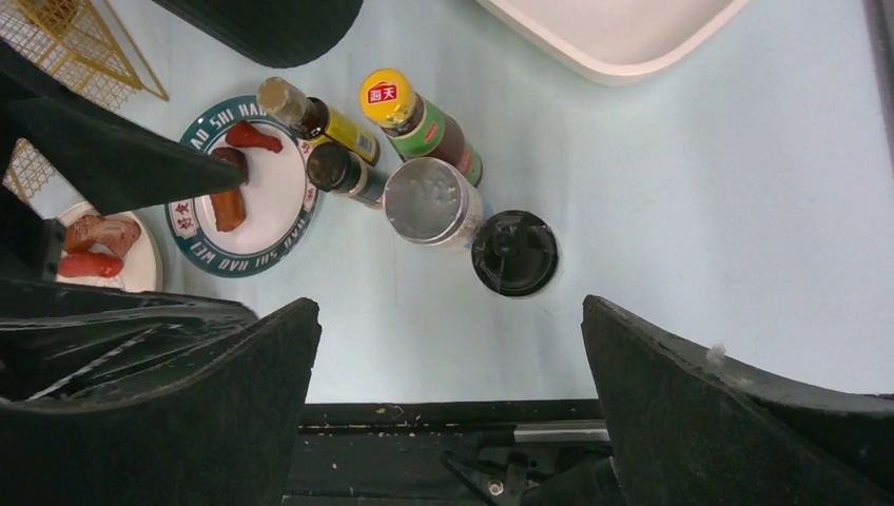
Which one, the black-lidded jar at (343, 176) or the green label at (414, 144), is closer to the gripper's fingertips?
a) the green label
b) the black-lidded jar
Answer: a
Along the image's horizontal axis, which side of the green-rimmed plate at (237, 253) do the jaws fall on?
a) right
b) left
Answer: a
vertically in the picture, does the green-rimmed plate at (237, 253) go down or up to reach the green label?
a) up
b) down
Answer: a
If the green label stays put, does the green-rimmed plate at (237, 253) need a nudge closer to the camera or farther from the camera to meet it?
a) farther
b) closer
Answer: b
